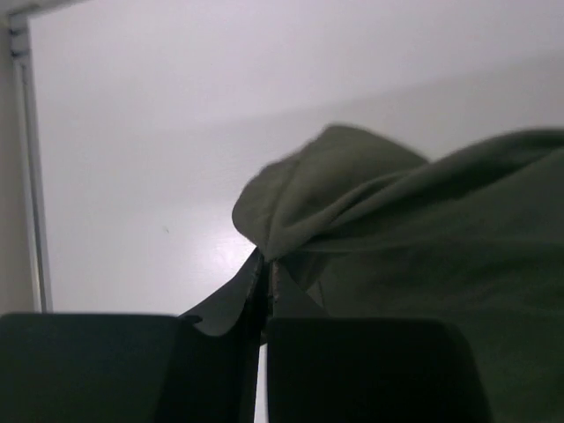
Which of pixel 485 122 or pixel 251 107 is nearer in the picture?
pixel 485 122

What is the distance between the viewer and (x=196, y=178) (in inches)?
14.14

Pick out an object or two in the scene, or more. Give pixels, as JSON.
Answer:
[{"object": "cloth", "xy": [370, 212]}]

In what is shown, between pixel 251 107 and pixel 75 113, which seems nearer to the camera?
pixel 251 107

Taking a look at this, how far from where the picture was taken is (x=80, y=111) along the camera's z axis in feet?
1.306

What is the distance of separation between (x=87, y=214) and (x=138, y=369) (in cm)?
41.5

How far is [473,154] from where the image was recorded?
0.777ft

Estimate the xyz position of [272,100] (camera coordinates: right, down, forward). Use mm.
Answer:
(-10, -112, 345)

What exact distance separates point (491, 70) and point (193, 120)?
0.286 metres

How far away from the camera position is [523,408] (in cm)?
25.4

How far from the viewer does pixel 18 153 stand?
43.6cm

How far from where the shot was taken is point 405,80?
0.316 metres

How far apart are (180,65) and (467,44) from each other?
284mm

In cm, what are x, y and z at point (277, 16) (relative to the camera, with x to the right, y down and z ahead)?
(-0.6, -20.1, 35.0)

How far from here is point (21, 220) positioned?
42.5cm

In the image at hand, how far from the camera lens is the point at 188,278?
35.5cm

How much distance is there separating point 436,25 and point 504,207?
0.183 meters

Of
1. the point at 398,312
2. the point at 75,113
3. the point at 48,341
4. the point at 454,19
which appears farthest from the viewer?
the point at 75,113
